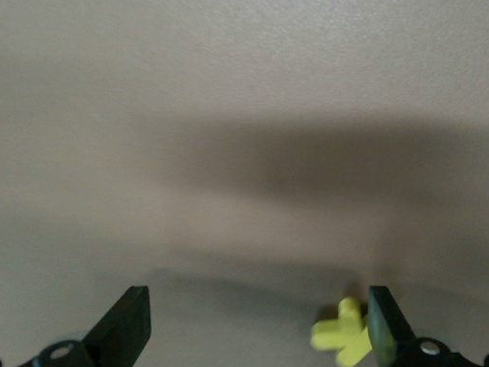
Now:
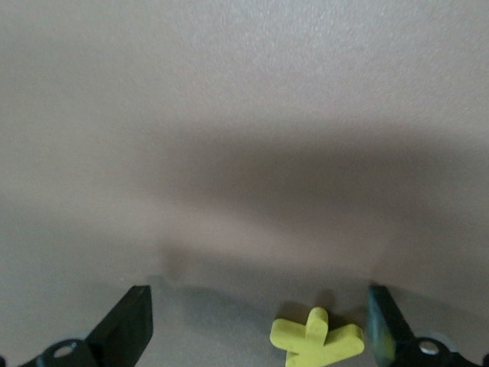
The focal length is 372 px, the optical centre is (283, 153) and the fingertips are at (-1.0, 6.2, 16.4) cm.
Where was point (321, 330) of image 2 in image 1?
[352, 319]
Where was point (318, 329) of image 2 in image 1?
[349, 318]
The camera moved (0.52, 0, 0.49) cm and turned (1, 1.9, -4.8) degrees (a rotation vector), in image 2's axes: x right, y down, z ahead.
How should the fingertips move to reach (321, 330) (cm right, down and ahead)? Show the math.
In image 1: (352, 319)
Lens distortion: small
Without the rotation = (352, 319) rotated by (-1, -1.9, 4.8) degrees = (325, 331)
Shift in x = 325 − 321 = 4 px, too small to triangulate
Depth by eye ≈ 14.5 cm
Right of the camera = (x − centre x) × depth ÷ focal length = (321 − 283) × 14.5 ÷ 372 = 1.5 cm
Down from the camera = (y − centre y) × depth ÷ focal length = (330 − 153) × 14.5 ÷ 372 = 6.9 cm
Offset = (right, down, depth) − fingertips = (1.5, 6.9, 14.5) − (-1.0, 6.2, 16.4) = (2.5, 0.7, -1.9) cm
Between the fingers? maybe
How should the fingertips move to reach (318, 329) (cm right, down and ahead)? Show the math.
In image 1: (349, 318)
Lens distortion: small
Without the rotation = (349, 318) rotated by (-1, -1.9, 4.8) degrees = (323, 329)
Shift in x = 323 − 318 = 5 px, too small to triangulate
Depth by eye ≈ 14.5 cm
Right of the camera = (x − centre x) × depth ÷ focal length = (318 − 283) × 14.5 ÷ 372 = 1.4 cm
Down from the camera = (y − centre y) × depth ÷ focal length = (329 − 153) × 14.5 ÷ 372 = 6.9 cm
Offset = (right, down, depth) − fingertips = (1.4, 6.9, 14.5) − (-1.0, 6.2, 16.4) = (2.4, 0.7, -1.9) cm
Between the fingers? maybe
